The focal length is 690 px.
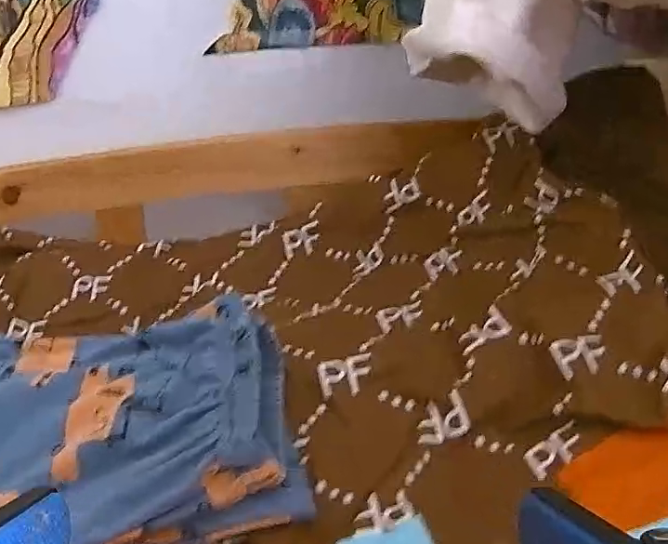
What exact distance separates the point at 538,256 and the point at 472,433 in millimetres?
142

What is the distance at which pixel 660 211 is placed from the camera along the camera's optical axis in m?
0.485

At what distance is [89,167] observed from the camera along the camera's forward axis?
63.2cm

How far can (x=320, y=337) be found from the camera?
454mm

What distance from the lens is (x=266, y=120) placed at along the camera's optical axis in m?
0.719

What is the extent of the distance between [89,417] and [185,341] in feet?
0.244

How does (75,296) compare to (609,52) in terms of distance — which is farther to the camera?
(609,52)

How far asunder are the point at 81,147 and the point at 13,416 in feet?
1.268

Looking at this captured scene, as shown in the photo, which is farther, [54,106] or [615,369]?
[54,106]

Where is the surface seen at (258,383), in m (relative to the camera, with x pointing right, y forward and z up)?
(-0.041, 0.370, -0.060)

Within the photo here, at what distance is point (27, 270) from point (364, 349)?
32.9 centimetres

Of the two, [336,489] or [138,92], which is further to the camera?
[138,92]

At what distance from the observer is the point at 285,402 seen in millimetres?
410

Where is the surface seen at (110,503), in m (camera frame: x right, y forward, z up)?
(-0.113, 0.323, -0.116)

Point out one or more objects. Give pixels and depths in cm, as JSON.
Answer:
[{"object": "brown cloth", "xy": [472, 318], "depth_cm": 43.7}]

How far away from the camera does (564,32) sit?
1.457 ft

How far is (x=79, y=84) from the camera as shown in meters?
0.676

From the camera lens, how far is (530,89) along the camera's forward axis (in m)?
0.434
